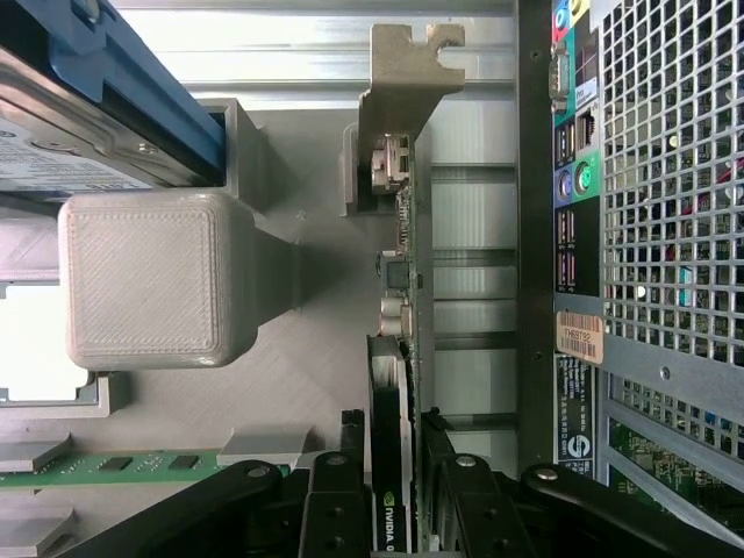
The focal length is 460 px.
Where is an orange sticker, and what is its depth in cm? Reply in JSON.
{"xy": [579, 337], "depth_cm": 18.2}
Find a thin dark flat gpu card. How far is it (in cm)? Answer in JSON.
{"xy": [393, 384], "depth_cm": 13.6}
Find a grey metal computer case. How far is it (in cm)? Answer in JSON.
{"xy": [674, 176], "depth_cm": 12.6}
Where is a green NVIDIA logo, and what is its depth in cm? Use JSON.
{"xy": [388, 496], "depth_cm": 13.6}
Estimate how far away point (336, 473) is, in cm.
9.8
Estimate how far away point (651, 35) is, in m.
0.135
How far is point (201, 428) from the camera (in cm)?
21.3
